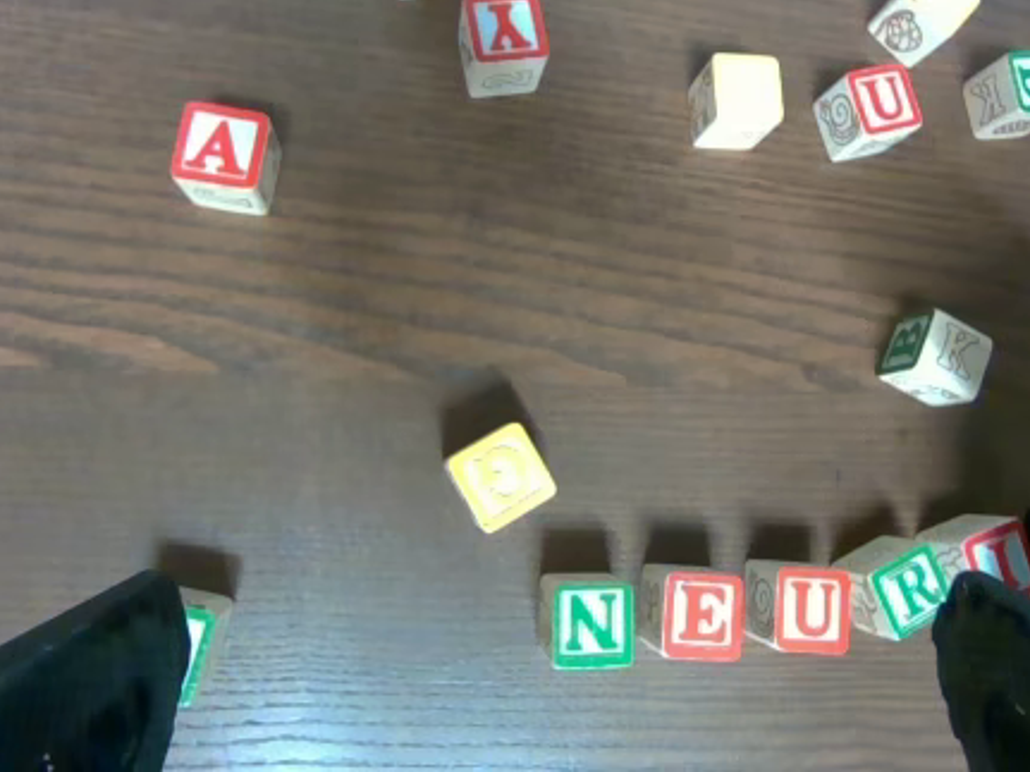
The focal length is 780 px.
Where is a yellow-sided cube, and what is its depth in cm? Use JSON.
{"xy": [498, 472], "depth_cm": 27.9}
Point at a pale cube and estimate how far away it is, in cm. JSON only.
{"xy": [935, 3], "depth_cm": 34.8}
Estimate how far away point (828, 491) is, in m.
0.334
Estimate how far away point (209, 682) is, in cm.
27.7
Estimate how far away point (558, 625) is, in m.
0.276
